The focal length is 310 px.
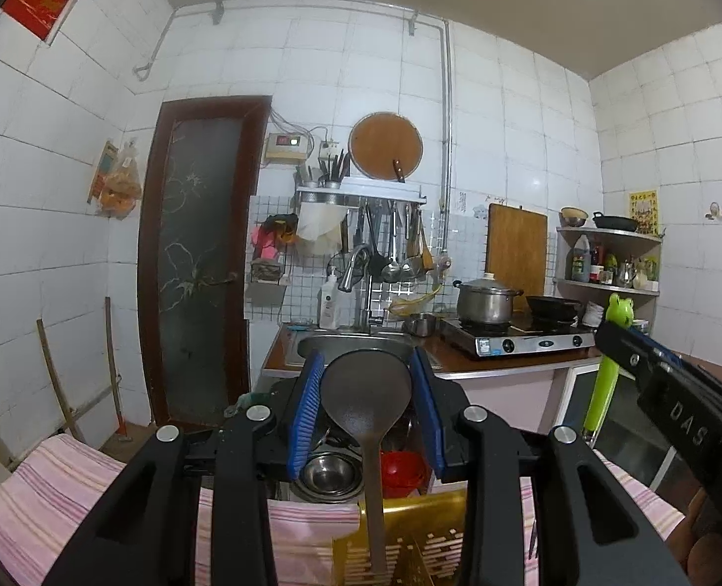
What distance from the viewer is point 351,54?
1.291 metres

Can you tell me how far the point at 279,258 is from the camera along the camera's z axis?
4.539 ft

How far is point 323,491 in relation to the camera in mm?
1015

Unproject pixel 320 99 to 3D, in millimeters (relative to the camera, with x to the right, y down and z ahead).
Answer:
(-208, -972, 1312)

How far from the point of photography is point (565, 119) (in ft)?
4.996

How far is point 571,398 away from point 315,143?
168.9 cm

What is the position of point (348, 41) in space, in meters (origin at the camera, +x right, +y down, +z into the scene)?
(-0.074, -1.393, 1.275)

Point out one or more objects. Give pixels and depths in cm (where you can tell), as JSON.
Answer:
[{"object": "sink", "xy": [356, 345]}, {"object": "pink striped cloth", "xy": [68, 486]}, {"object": "gas stove", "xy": [514, 338], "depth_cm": 107.5}, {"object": "dark brown spatula", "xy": [366, 402], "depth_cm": 11.4}, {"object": "yellow slotted utensil holder", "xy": [405, 551]}, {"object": "red bowl", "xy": [403, 469], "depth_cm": 110.6}]

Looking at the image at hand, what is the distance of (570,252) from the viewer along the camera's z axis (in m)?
1.575

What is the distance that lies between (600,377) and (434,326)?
1.310m

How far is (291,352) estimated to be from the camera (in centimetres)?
103.3

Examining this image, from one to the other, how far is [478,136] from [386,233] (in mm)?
798

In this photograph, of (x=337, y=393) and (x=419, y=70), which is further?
(x=419, y=70)

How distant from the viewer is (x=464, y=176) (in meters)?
1.466

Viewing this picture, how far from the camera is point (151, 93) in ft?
3.783

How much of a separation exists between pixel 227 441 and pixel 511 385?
1215 millimetres

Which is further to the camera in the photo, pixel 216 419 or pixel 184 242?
pixel 216 419

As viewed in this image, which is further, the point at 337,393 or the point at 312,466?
the point at 312,466
